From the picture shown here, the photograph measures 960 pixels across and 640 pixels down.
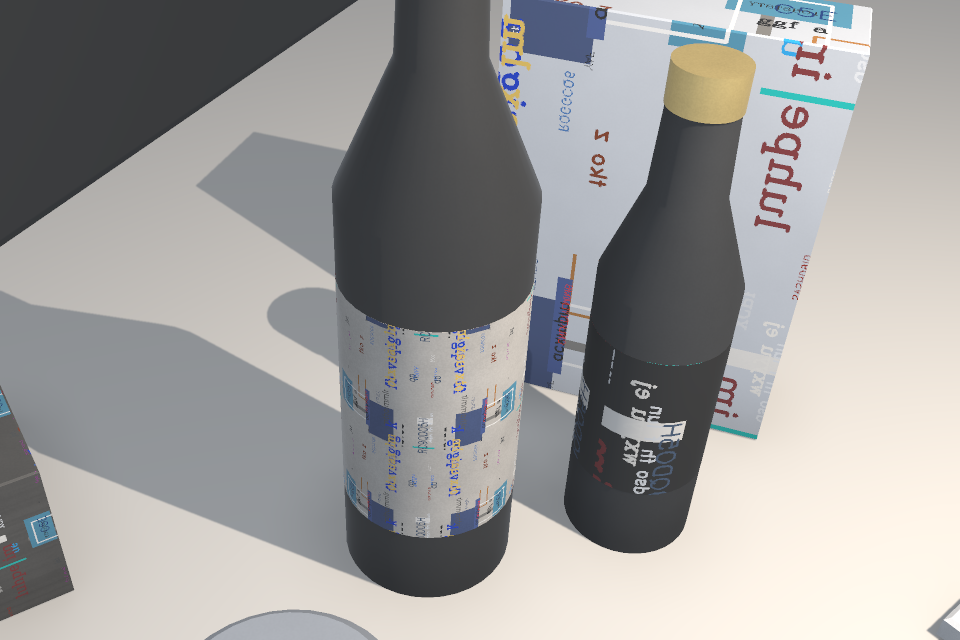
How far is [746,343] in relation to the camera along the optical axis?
51.9 centimetres

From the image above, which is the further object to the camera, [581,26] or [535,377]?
[535,377]

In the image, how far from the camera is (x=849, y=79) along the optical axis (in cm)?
42.9

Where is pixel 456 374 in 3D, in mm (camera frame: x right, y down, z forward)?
(-9, 20, 385)

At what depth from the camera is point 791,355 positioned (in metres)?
0.61

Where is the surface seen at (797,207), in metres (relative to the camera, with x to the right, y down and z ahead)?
(0.142, -0.050, 0.468)

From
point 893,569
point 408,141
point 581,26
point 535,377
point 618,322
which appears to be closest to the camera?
point 408,141

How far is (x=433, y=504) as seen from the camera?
16.78 inches

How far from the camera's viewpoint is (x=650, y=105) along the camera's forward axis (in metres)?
0.46

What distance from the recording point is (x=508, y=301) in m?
0.38

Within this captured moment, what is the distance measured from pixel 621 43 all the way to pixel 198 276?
0.32 meters

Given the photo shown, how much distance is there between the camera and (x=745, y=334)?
1.693 feet

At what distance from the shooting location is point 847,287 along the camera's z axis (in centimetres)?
66.8

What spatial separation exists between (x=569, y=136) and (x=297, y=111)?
1.289 ft

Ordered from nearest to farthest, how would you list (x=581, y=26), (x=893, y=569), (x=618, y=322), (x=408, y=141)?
(x=408, y=141) < (x=618, y=322) < (x=581, y=26) < (x=893, y=569)

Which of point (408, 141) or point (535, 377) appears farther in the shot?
point (535, 377)

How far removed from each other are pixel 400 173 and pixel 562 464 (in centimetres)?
23.3

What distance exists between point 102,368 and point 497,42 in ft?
1.69

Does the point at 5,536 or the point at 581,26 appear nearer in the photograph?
the point at 5,536

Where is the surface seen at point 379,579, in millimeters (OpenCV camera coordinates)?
(-45, 115, 465)

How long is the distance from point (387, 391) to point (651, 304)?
0.350ft

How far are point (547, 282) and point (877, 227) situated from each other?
1.025 feet

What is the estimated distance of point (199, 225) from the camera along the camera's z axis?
0.69m
